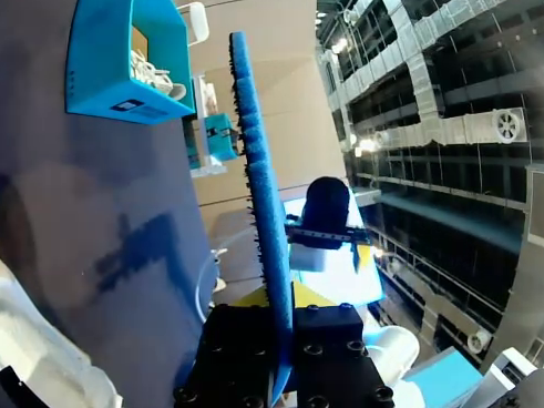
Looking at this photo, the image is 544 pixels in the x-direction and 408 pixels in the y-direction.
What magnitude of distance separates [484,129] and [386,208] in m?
3.702

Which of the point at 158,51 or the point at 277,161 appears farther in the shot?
the point at 277,161

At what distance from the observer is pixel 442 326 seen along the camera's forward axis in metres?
4.016

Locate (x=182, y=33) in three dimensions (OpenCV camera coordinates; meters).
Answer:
(-0.282, -0.504, 0.531)

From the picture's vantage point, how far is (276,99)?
7.718 feet

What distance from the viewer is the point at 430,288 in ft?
14.214

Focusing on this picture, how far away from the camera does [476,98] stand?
97.95 inches

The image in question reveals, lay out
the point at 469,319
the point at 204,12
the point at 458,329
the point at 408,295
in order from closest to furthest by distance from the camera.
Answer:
the point at 204,12 → the point at 469,319 → the point at 458,329 → the point at 408,295

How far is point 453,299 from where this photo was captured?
364.8 cm

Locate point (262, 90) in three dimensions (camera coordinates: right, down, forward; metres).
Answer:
(-0.123, -1.235, 2.350)

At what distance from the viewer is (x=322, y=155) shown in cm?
234.6

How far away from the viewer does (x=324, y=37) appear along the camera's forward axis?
5850 mm

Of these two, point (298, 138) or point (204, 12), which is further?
point (298, 138)

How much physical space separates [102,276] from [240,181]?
2.057 metres

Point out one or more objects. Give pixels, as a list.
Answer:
- insole (260, 199)

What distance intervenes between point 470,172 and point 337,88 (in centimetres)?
468.7

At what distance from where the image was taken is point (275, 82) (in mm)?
2355

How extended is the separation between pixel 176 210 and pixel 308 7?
233.2cm
